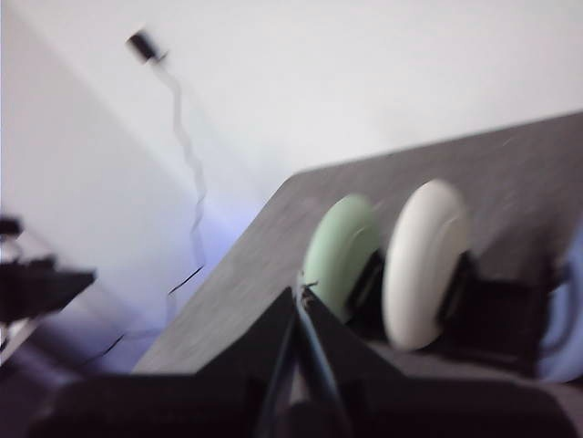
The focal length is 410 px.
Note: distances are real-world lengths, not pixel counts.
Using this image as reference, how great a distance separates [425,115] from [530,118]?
0.20m

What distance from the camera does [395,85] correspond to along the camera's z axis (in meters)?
0.85

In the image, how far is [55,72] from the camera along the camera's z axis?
1376mm

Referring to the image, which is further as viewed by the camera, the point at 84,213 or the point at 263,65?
the point at 84,213

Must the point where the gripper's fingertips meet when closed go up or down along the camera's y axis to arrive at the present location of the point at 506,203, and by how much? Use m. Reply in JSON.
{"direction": "up", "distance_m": 0.047}

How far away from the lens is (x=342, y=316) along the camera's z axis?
0.56 meters

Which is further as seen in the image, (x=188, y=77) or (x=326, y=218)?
(x=188, y=77)

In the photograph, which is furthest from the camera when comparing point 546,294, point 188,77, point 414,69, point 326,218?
point 188,77

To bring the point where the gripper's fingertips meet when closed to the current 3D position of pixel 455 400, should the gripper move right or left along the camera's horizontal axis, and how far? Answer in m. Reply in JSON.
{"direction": "right", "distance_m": 0.021}

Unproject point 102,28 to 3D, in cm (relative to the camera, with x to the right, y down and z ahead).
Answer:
(-59.1, -56.9, 124.4)

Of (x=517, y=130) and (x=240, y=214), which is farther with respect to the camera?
(x=240, y=214)

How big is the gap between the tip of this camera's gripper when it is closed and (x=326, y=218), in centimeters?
40.5

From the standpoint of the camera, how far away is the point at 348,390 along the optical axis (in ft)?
0.23

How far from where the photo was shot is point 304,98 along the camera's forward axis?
1.01 meters

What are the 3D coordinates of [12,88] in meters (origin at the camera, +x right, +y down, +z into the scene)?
(-0.934, -0.423, 1.339)

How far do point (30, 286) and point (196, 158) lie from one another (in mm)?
1150

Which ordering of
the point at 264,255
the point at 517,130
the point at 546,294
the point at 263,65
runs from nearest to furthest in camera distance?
the point at 546,294, the point at 517,130, the point at 264,255, the point at 263,65

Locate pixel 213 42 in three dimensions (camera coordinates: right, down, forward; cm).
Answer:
(-21.6, -44.5, 104.8)

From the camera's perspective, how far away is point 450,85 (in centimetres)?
78.7

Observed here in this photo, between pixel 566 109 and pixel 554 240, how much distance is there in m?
0.31

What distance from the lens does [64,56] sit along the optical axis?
1.43m

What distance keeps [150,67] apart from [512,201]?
1.09 meters

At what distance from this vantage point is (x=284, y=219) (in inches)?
40.21

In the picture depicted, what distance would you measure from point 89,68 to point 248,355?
5.348 ft

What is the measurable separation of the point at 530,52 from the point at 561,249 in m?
0.35

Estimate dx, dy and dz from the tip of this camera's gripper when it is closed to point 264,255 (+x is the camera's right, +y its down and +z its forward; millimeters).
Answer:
(-78, 60, 809)

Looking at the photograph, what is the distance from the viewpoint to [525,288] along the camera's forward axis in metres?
0.48
